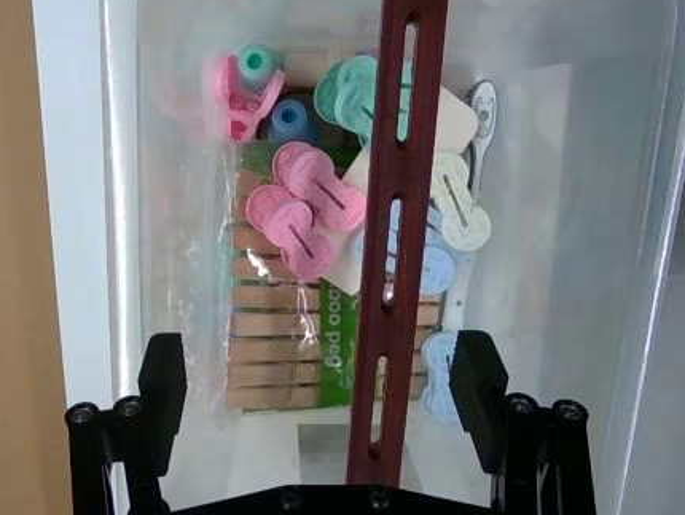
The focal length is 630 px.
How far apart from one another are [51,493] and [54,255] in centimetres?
18.9

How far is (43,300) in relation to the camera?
409 millimetres

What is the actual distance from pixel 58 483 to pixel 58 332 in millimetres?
121

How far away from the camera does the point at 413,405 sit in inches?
15.19

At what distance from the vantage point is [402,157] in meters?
0.196

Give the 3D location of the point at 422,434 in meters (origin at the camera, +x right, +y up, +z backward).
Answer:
(0.047, -0.106, -0.375)

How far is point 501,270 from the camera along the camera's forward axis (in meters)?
0.376

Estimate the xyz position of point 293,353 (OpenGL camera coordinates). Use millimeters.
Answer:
(-29, -56, -365)

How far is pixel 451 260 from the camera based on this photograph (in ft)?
1.122

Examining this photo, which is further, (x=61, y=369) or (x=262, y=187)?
(x=61, y=369)

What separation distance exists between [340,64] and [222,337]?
16.2cm

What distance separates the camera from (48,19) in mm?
342

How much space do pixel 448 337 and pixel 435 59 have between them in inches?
8.60

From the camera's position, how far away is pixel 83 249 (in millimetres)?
383

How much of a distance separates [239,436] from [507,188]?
0.687ft

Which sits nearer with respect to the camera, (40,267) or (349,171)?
(349,171)

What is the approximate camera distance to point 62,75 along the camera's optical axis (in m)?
0.356

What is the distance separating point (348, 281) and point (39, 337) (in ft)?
0.759

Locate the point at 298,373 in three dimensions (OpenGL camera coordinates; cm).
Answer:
(-2.6, -6.9, -36.9)

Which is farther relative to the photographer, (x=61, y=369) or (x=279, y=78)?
(x=61, y=369)

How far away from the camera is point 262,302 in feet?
1.165
